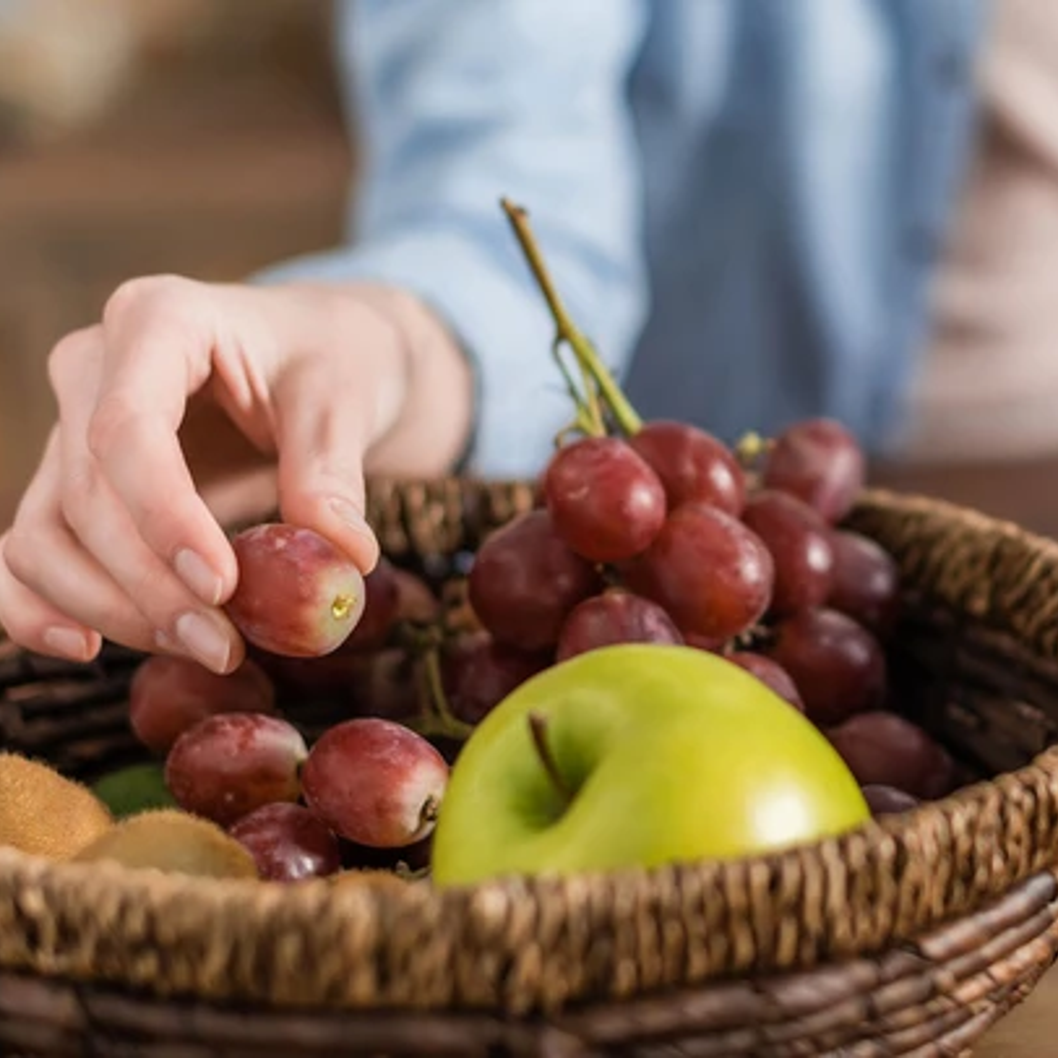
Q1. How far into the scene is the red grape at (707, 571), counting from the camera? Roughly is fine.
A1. 25 in.

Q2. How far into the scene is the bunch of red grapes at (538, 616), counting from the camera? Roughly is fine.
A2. 25 in.

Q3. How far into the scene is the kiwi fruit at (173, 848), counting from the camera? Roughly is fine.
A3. 22 in.

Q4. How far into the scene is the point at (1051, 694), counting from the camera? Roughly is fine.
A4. 25 in.

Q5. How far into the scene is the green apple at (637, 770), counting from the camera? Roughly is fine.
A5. 21 in.

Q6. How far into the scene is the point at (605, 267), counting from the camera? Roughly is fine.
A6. 40 in.

